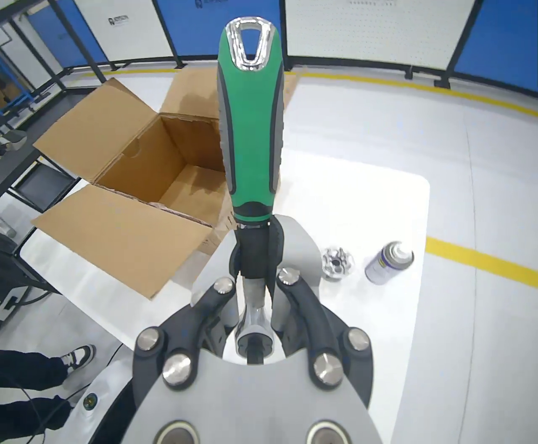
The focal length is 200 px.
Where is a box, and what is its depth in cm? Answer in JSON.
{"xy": [131, 213], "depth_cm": 31.2}
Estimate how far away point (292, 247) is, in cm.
9.6
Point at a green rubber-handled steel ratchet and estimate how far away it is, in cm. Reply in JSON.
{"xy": [251, 87], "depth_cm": 7.6}
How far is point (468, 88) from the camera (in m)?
1.652
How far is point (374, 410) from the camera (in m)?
0.288
